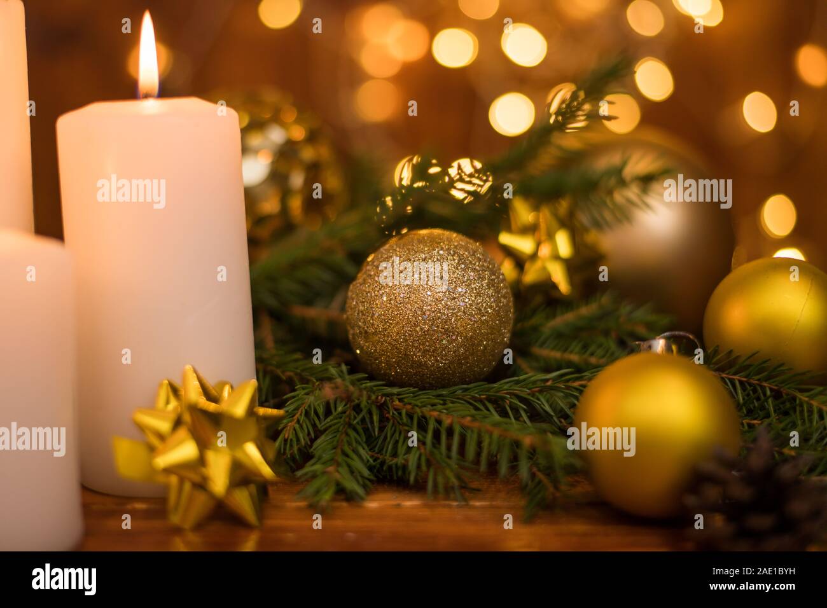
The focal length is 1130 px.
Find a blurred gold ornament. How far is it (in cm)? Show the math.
Pixel: (664, 231)
Endpoints: (637, 128), (692, 332)
Size in the image = √((692 - 637)² + (332 - 128)²) = 211 px
Actual size ≈ 10.3 cm
Distance = focal length · actual size / size in the image = 1130 · 10.3 / 211 = 55.2 cm
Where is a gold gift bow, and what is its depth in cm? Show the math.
Pixel: (203, 448)
Endpoints: (135, 423), (275, 476)
Size in the image = √((275 - 135)² + (476 - 423)²) = 150 px
Actual size ≈ 5.0 cm
Distance = focal length · actual size / size in the image = 1130 · 5.0 / 150 = 37.7 cm
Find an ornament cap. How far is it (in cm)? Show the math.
Pixel: (666, 343)
Endpoints: (637, 348), (697, 338)
Size in the image = √((697 - 637)² + (348 - 338)²) = 61 px
Actual size ≈ 2.2 cm
Distance = focal length · actual size / size in the image = 1130 · 2.2 / 61 = 40.8 cm
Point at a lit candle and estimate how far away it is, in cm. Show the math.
Pixel: (153, 255)
Endpoints: (140, 493), (146, 13)
Size in the image = √((146 - 140)² + (493 - 13)²) = 480 px
Actual size ≈ 16.6 cm
Distance = focal length · actual size / size in the image = 1130 · 16.6 / 480 = 39.1 cm
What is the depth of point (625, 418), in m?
0.373
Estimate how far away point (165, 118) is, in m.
0.386
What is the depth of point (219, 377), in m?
0.401
